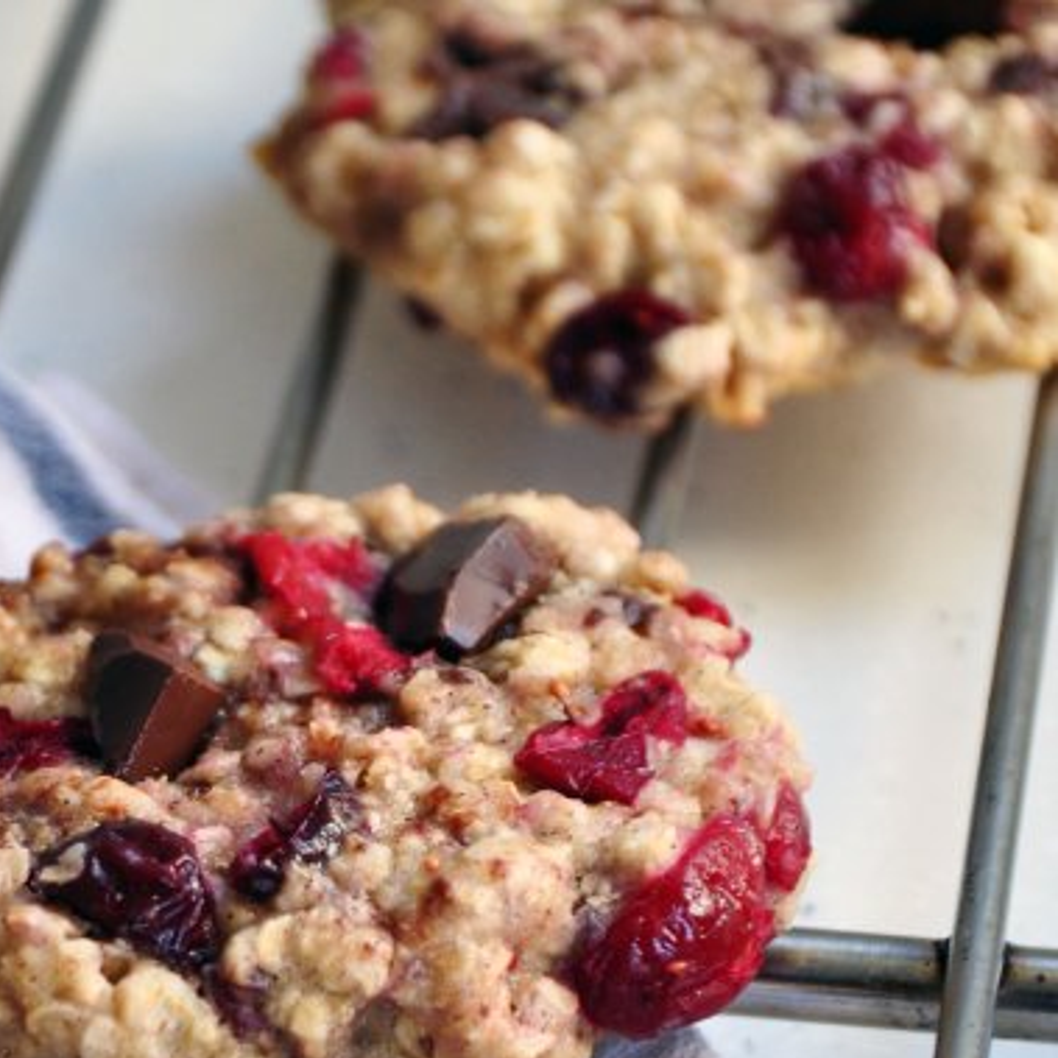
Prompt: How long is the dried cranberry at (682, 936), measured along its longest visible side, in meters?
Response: Based on the photo, the length of the dried cranberry at (682, 936) is estimated at 0.015 meters.

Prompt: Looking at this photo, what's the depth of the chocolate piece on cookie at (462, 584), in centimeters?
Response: From the lens, the chocolate piece on cookie at (462, 584) is about 26.7 centimeters away.

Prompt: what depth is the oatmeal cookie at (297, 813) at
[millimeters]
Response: The depth of the oatmeal cookie at (297, 813) is 255 millimeters.

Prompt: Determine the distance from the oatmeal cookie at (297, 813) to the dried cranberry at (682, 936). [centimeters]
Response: As the crow flies, the oatmeal cookie at (297, 813) to the dried cranberry at (682, 936) is 2.5 centimeters.

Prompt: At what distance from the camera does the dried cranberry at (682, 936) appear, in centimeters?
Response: The dried cranberry at (682, 936) sits 25.0 centimeters from the camera.

